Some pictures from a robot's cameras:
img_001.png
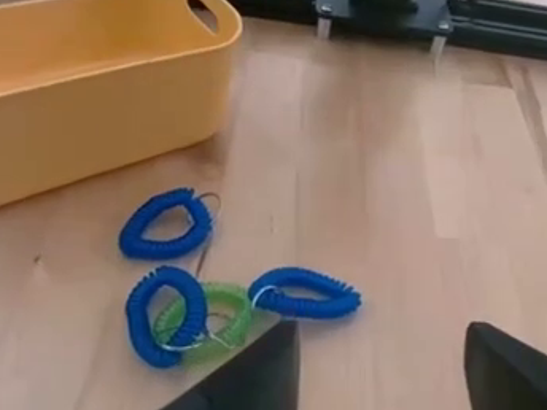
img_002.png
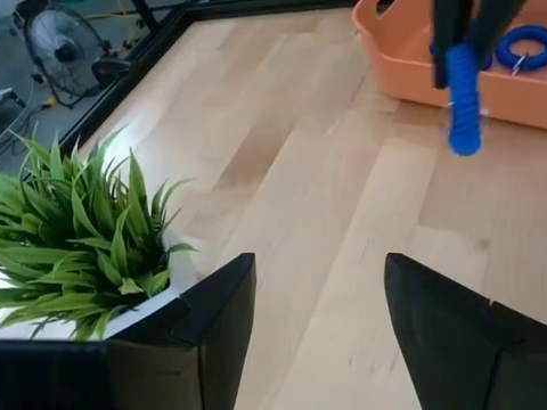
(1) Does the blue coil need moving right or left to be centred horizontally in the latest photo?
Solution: left
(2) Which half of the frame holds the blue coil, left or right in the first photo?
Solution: left
